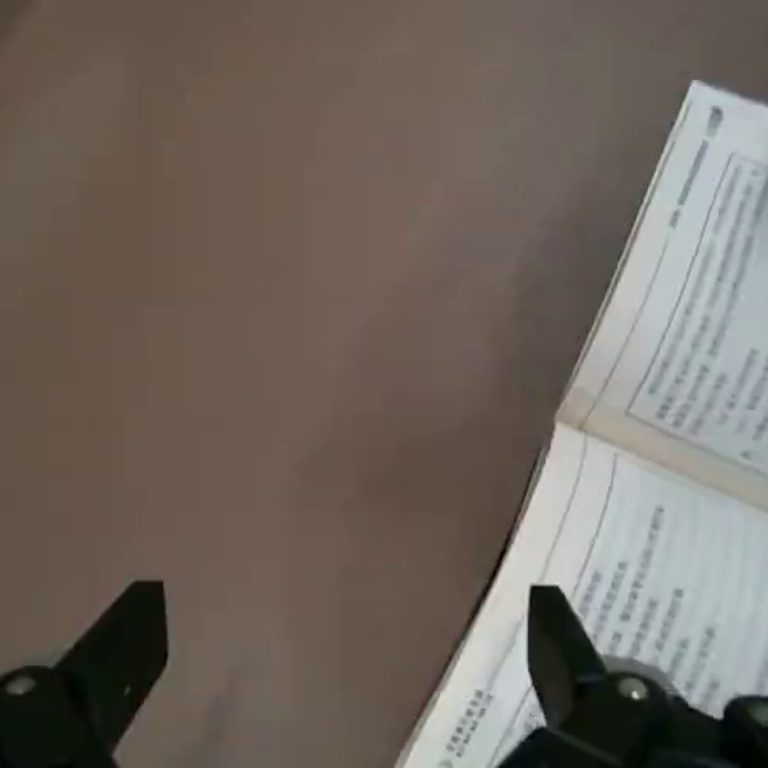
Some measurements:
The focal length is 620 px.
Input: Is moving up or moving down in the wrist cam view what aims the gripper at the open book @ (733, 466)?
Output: Up.
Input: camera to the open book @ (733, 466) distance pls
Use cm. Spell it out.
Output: Twenty-three centimetres.
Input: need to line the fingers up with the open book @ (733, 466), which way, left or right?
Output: Right.
